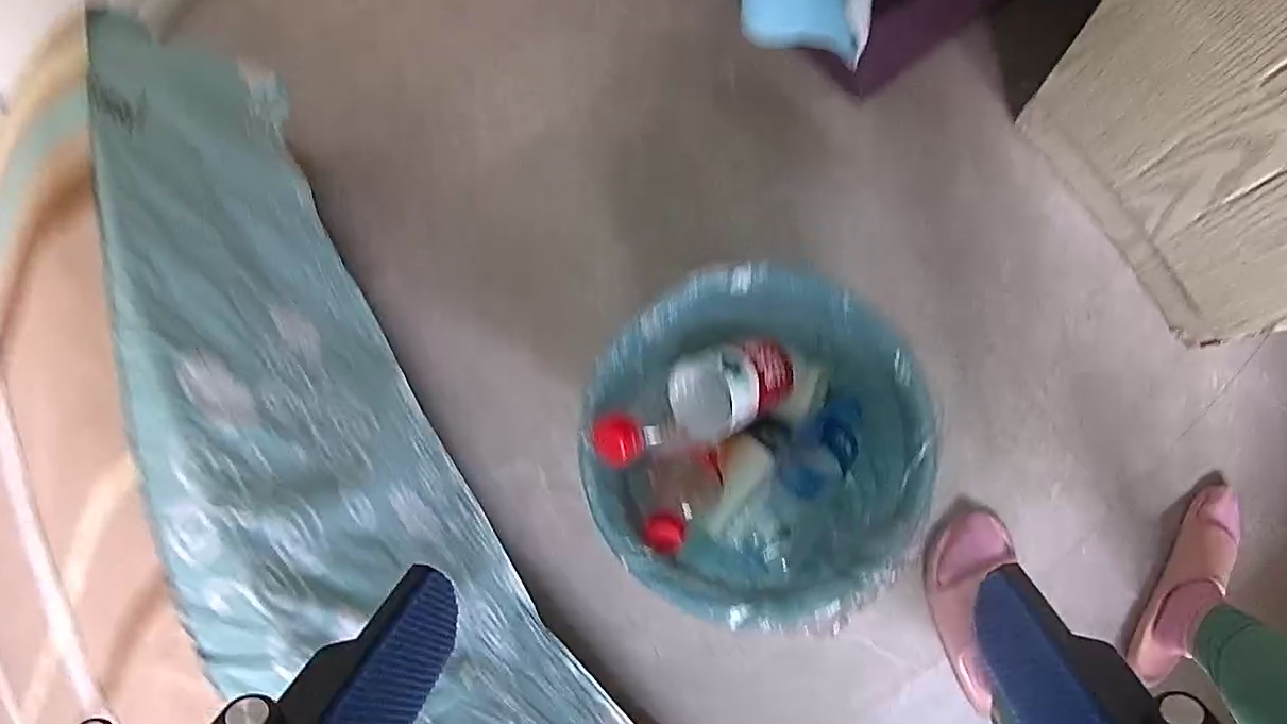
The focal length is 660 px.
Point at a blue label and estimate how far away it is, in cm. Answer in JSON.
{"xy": [824, 447], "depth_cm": 59.4}
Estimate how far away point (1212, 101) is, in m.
0.37
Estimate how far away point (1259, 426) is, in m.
0.64
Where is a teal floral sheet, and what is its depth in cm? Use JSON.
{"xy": [222, 397], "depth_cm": 36.7}
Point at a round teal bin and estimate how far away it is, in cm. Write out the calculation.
Location: (911, 420)
Endpoints: (662, 596), (856, 297)
Span in pixels = sqrt((856 - 662)**2 + (596 - 297)**2) = 356 px
True span ~ 24.1 cm
Depth = focal length * true span / span in pixels = 660 * 24.1 / 356 = 44.7 cm
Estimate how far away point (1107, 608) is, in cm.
66.5
